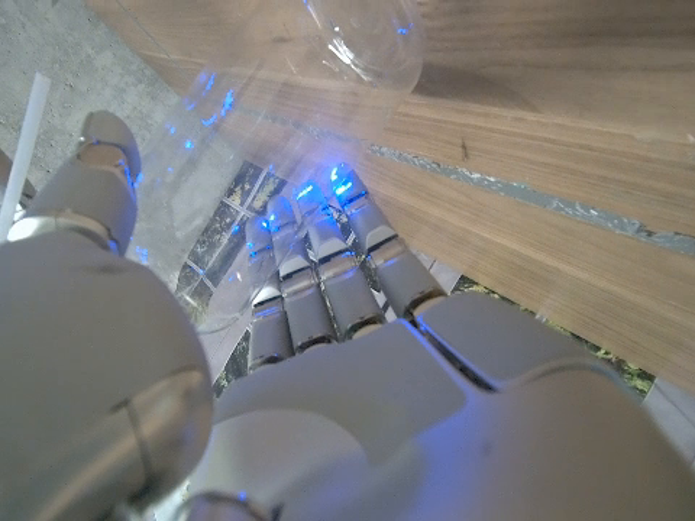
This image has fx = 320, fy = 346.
**Depth reading at the surface at (58, 136)?**
Roughly 61.6 cm.

**the depth at the surface at (396, 220)?**
Roughly 50.4 cm.

**From this vantage point, how far off is the surface at (553, 239)?**
Roughly 28.5 cm.

**Camera distance of the surface at (546, 31)?**
Roughly 15.2 cm.

**Which sits in front relative to the camera, the surface at (479, 48) or the surface at (636, 29)?**
The surface at (636, 29).

**Please report the distance between the lens and the surface at (465, 74).**
Roughly 19.6 cm.

